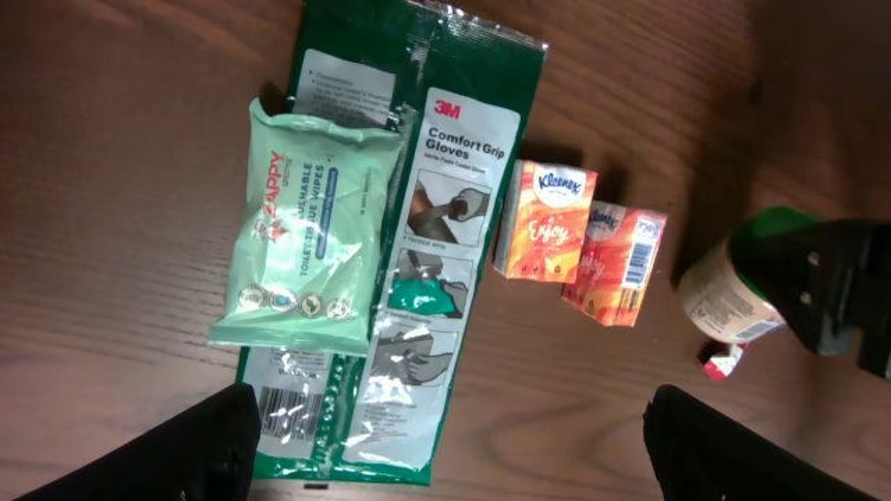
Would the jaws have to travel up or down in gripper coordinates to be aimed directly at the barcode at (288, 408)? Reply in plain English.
To aim directly at the barcode at (288, 408), the end effector must shift, in its own frame, down.

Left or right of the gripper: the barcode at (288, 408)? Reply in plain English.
Relative to the gripper, the barcode at (288, 408) is on the left.

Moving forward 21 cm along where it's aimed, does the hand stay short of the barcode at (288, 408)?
No

